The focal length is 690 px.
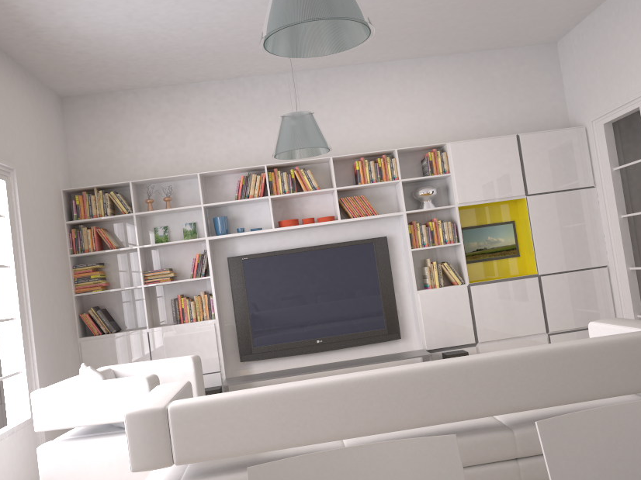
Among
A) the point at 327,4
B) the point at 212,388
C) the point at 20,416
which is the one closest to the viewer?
the point at 327,4

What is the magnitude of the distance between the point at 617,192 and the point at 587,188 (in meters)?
0.42

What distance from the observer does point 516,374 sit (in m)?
3.07

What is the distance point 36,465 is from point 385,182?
157 inches

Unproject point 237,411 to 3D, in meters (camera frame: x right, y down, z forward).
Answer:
(-0.36, 0.74, 3.00)

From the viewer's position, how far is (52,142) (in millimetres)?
6717

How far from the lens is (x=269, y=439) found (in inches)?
118

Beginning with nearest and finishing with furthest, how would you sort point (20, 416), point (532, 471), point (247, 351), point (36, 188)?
point (532, 471), point (20, 416), point (36, 188), point (247, 351)

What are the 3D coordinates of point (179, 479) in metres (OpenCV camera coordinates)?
(-0.63, 1.08, 3.12)

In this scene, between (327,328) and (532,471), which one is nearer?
(532,471)

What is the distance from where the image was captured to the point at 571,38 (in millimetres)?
7157

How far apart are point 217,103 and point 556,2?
3.51 m

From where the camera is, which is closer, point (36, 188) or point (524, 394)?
point (524, 394)

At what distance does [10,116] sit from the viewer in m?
5.71

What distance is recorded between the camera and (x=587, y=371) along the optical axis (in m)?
3.08

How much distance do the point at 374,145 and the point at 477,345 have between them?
7.72ft

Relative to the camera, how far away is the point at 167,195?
703 centimetres

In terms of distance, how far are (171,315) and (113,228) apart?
1071 millimetres

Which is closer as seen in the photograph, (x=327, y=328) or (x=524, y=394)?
(x=524, y=394)

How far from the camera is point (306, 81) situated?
7.36 m

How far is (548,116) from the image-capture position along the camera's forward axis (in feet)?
24.5

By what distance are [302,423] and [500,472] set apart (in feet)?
2.99

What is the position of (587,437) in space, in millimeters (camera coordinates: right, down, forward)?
(613, 455, 1572)
